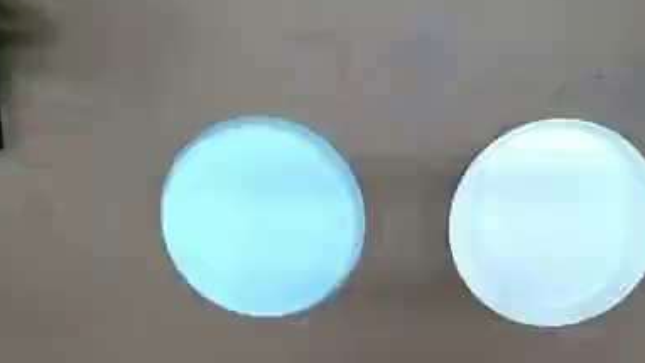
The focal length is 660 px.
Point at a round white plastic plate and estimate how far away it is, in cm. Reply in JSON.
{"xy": [556, 213], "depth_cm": 57.6}
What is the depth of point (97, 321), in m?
0.614
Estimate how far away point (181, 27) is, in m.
0.538
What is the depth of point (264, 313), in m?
0.580
